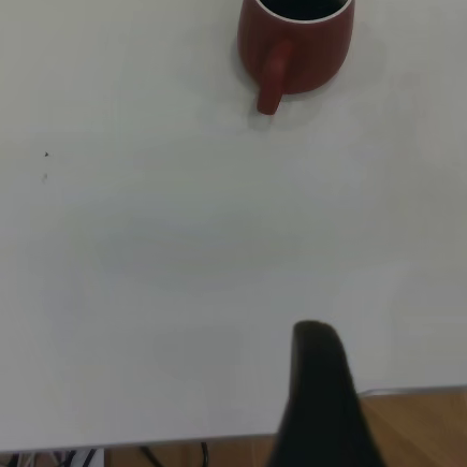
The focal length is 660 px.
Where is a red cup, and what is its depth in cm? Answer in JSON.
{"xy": [296, 28], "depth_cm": 49.3}
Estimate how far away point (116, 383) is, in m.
0.47
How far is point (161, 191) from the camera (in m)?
0.53
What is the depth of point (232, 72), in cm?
58.0
